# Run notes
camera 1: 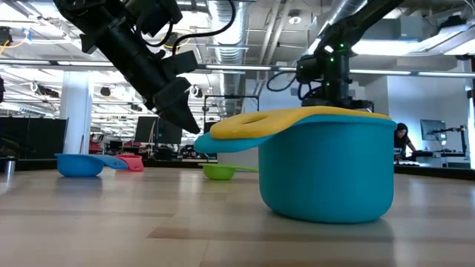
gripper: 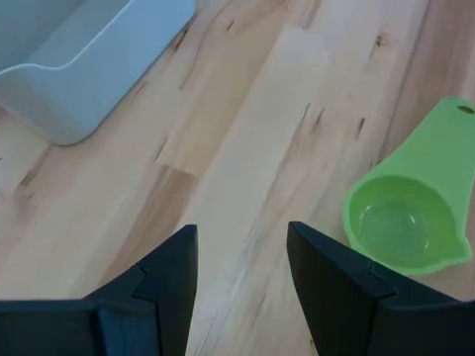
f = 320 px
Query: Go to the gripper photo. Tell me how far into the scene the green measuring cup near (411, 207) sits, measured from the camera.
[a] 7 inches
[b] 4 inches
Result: [a]
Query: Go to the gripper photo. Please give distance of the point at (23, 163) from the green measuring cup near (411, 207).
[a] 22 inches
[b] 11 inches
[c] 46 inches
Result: [b]
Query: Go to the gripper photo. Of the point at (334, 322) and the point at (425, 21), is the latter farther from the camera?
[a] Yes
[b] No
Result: [a]
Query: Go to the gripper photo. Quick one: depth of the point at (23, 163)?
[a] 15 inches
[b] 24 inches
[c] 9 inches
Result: [c]
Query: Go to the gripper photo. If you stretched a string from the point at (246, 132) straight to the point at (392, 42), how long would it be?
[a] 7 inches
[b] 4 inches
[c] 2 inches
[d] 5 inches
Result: [d]
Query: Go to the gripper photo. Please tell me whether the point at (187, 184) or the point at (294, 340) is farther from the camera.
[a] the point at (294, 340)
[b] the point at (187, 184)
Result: [b]
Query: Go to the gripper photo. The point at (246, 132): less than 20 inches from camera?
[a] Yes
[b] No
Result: [a]
